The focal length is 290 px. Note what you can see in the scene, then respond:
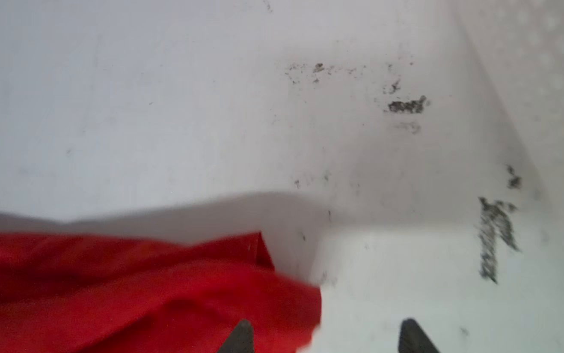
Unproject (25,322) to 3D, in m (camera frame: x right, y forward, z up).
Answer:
(-0.113, 0.151, -0.061)

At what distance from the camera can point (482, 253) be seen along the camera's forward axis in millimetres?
158

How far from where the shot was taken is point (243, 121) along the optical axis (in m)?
0.189

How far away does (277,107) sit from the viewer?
188mm

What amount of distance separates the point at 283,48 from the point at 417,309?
174mm

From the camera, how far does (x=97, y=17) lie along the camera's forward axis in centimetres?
21.2

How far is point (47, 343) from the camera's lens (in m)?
0.151

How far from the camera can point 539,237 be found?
6.06 inches

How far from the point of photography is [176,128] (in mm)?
194

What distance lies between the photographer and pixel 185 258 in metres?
0.162

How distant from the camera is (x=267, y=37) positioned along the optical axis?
196 mm

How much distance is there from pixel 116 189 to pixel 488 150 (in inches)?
9.13

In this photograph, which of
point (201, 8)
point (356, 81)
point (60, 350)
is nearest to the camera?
point (60, 350)

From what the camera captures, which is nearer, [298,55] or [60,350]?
[60,350]

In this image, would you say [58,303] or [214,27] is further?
[214,27]

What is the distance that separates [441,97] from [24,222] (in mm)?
265

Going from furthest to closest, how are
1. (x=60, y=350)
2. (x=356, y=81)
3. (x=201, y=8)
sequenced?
1. (x=201, y=8)
2. (x=356, y=81)
3. (x=60, y=350)

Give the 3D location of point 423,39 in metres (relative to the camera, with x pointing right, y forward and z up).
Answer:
(0.096, 0.181, 0.087)

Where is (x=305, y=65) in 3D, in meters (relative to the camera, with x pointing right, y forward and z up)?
(0.017, 0.189, 0.069)

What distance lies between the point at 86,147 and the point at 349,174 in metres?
0.163

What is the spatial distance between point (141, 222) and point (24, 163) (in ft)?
0.265

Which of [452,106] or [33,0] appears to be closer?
[452,106]

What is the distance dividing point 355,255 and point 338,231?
1.7 cm
